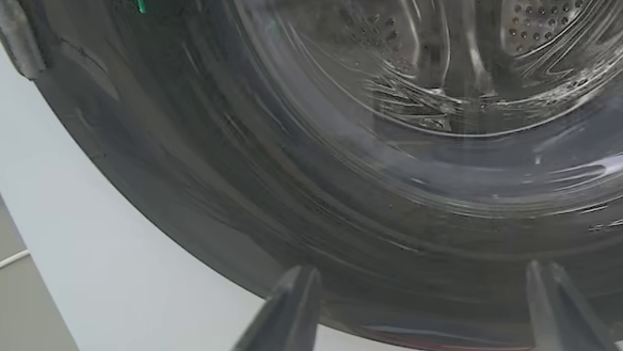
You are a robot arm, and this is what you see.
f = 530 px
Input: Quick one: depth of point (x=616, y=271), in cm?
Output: roughly 28.8 cm
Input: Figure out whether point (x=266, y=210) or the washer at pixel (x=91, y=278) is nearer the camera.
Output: point (x=266, y=210)
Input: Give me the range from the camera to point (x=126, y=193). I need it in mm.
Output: roughly 315 mm
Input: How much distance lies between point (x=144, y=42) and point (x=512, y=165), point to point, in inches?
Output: roughly 8.7 in
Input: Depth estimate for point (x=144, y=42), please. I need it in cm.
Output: roughly 28.1 cm
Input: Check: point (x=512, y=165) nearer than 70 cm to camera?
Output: yes
